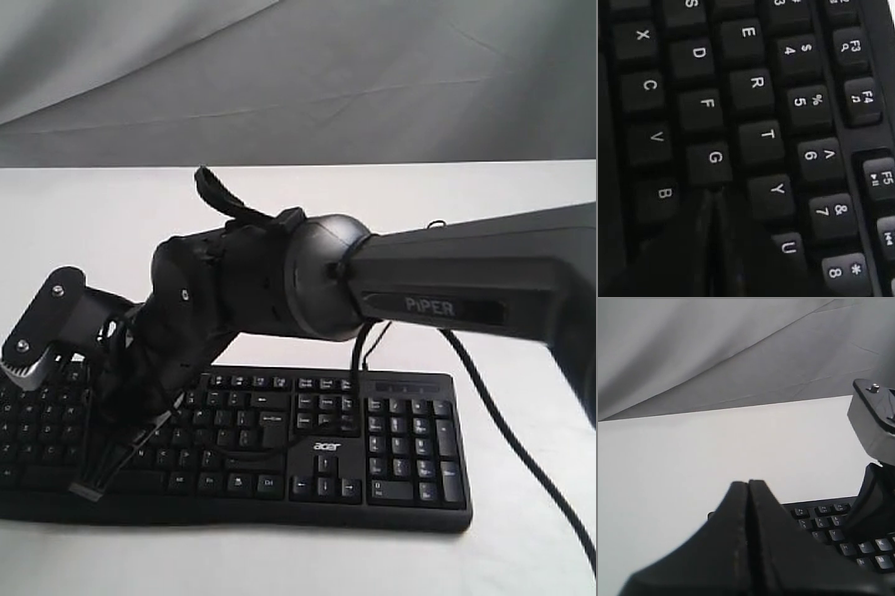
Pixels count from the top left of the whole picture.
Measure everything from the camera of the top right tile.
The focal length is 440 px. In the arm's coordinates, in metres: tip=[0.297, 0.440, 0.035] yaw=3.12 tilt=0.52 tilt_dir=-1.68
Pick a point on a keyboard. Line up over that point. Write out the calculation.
Keyboard: pixel (691, 57)
Where the gripper would land: (706, 235)
Offset right in the image ≈ -0.006 m
Offset up in the image ≈ 0.061 m
Image right, in the arm's axes = (cos(yaw), sin(yaw)) = (cos(3.12), sin(3.12)) = (-1.000, 0.022)
Image up, in the arm's axes = (-sin(yaw), cos(yaw)) = (-0.022, -1.000)
Move = offset right × image right + offset up × image up = -0.006 × (-1.000, 0.022) + 0.061 × (-0.022, -1.000) = (0.005, -0.061) m
Goal = tip + move = (0.297, 0.440) + (0.005, -0.061) = (0.302, 0.379) m
Distance to move = √(0.005² + (-0.061)²) = 0.061 m
Already lined up (within 0.02 m)? 0.061 ≥ 0.02, so no
